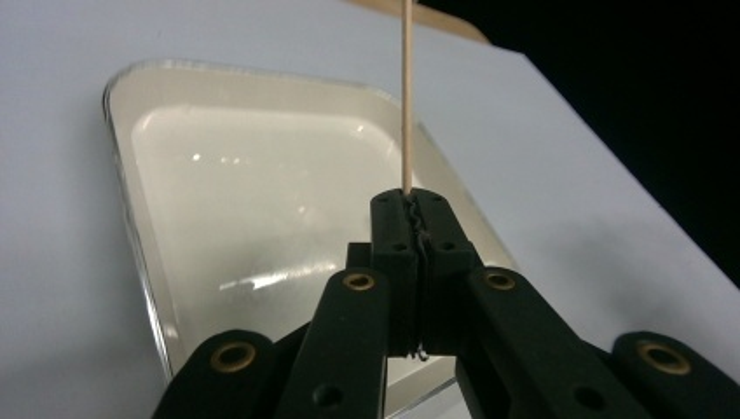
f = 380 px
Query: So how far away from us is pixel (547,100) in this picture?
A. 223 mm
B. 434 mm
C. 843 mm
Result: B
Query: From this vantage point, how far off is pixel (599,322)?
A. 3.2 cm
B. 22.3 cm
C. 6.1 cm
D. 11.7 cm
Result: B
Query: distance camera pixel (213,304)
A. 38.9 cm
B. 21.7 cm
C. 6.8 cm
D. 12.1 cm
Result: D
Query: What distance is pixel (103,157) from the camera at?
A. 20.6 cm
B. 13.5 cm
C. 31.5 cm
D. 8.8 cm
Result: B
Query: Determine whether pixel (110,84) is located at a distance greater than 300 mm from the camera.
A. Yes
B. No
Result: B
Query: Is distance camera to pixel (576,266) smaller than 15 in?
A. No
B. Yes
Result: B
